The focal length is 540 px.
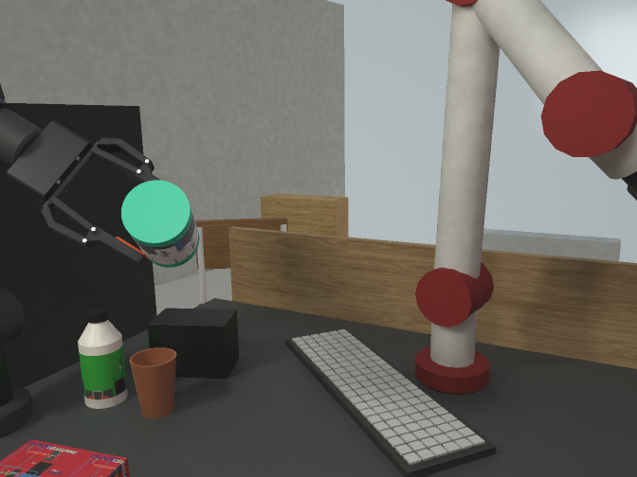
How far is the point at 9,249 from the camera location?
1048mm

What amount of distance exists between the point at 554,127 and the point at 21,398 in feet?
2.60

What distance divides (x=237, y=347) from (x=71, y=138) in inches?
19.26

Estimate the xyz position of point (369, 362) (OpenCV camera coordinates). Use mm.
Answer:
(86, 212, 908)

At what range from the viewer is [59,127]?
0.60 meters

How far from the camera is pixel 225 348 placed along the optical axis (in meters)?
0.88

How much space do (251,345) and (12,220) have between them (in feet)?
1.75

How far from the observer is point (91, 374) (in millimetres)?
794

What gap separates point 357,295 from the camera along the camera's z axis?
122.5 centimetres

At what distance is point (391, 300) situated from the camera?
118.8 cm

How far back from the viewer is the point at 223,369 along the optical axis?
89.0 cm

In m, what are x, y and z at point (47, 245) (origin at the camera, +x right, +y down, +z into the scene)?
(-0.570, 0.015, 1.123)

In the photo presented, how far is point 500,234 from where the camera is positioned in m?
2.64

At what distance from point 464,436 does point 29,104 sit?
99.7cm

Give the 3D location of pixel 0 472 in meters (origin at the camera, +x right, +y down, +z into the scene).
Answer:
(-0.324, 0.239, 0.543)

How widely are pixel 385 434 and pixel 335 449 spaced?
2.68 inches

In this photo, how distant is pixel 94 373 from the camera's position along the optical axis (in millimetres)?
793
